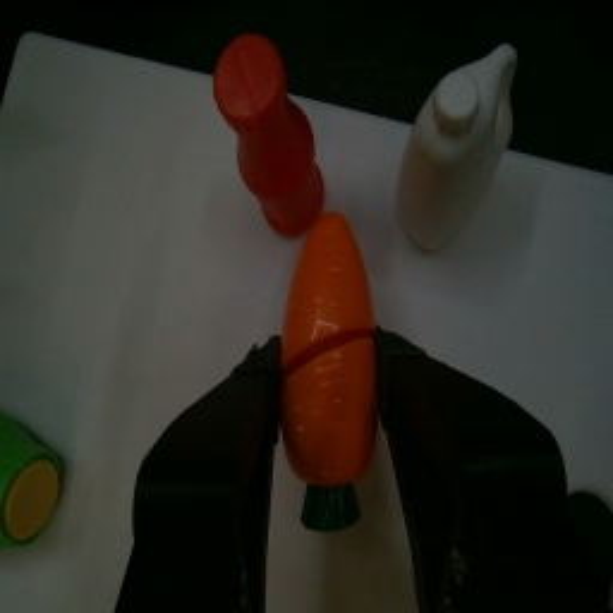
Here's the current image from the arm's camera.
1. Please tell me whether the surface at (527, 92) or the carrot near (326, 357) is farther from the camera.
the surface at (527, 92)
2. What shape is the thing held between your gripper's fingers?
It is long and rounded, tapering towards one end.
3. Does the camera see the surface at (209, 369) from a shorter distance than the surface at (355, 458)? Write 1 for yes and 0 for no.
0
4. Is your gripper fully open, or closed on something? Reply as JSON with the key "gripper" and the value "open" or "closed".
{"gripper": "closed"}
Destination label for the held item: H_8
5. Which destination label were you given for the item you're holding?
H_8
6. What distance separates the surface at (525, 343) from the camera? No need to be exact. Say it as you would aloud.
six inches
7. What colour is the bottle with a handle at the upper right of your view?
White
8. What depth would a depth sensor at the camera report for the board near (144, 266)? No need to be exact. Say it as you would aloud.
eight inches
